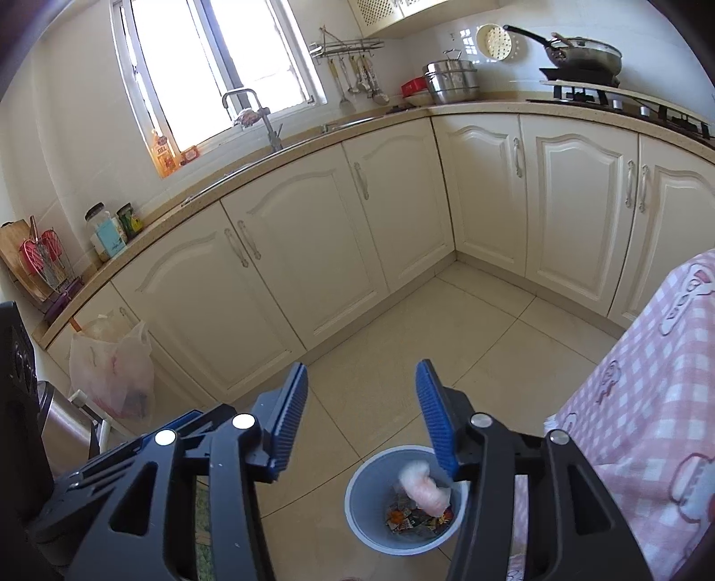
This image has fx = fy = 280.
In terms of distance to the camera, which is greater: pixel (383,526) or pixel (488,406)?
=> pixel (488,406)
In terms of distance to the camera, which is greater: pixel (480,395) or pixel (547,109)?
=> pixel (480,395)
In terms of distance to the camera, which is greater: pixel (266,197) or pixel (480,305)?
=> pixel (480,305)
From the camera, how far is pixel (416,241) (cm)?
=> roughly 115.0 cm
